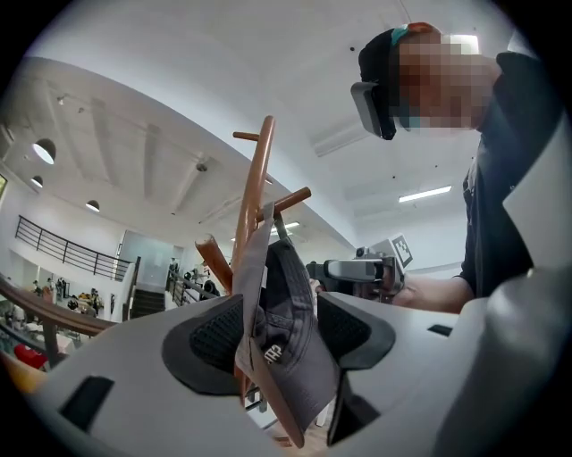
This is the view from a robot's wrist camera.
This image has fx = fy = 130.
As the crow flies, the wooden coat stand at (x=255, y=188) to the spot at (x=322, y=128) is 242 cm.
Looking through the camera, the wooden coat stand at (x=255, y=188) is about 21 cm away.
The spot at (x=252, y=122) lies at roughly 110 cm from the camera.
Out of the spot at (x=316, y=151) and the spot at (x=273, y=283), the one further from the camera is the spot at (x=316, y=151).
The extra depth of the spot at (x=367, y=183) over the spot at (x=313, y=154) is 68 cm.
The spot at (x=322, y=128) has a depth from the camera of 188 cm.
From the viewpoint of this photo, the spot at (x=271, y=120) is 29 cm away.
